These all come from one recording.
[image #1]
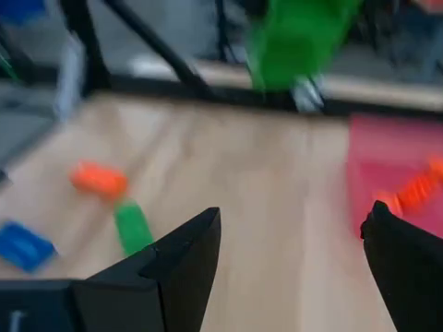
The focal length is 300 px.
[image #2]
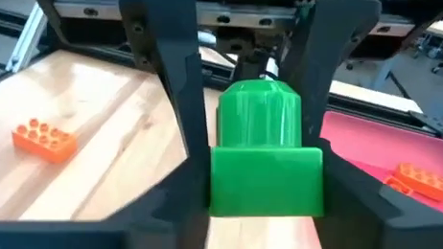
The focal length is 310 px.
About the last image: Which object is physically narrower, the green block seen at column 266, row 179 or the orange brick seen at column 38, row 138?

green block

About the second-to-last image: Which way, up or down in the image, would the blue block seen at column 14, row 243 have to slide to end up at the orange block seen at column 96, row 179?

up

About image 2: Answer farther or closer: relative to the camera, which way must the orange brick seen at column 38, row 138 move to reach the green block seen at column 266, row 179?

closer

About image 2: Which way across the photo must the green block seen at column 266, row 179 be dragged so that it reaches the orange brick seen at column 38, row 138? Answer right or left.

left

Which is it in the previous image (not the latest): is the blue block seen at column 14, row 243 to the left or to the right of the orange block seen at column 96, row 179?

left

